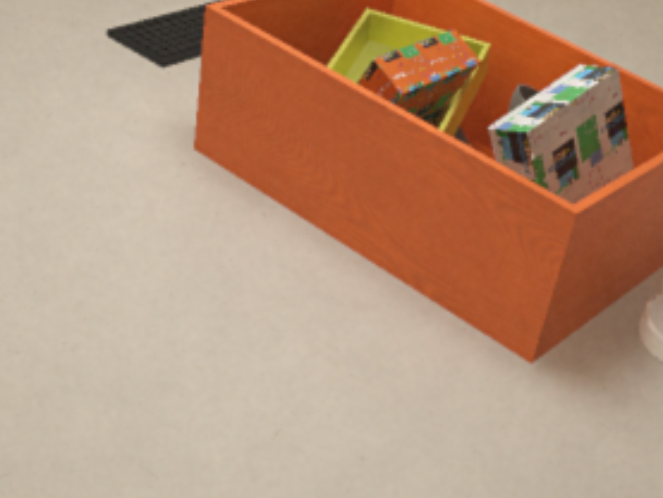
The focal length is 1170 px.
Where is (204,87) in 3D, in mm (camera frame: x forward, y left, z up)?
(1637, 170, 221)

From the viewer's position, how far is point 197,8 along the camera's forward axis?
6.745 ft

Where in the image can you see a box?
(422,73)

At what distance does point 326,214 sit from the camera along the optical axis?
5.108ft

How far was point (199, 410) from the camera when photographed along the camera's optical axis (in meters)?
1.262

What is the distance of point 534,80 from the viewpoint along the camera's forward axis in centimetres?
172.3

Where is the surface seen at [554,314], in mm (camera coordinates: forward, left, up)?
(1375, -266, -79)

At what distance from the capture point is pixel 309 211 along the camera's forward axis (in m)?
1.578

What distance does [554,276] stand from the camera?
4.351ft

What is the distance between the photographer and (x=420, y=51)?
1.581 meters

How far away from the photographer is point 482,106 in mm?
1809
